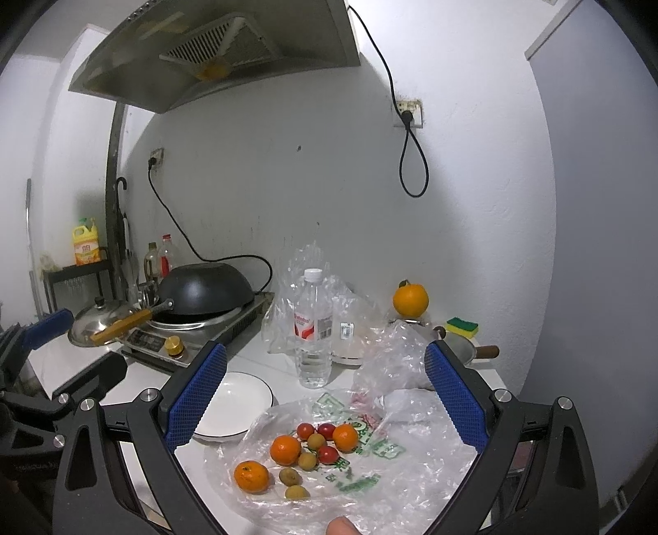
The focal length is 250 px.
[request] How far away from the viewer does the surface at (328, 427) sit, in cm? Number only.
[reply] 31.7
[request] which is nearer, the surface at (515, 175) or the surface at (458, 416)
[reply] surface at (458, 416)
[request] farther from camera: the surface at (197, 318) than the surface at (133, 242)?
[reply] no
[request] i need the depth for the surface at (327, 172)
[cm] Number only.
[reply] 70.9
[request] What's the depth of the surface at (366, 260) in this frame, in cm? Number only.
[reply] 73.2
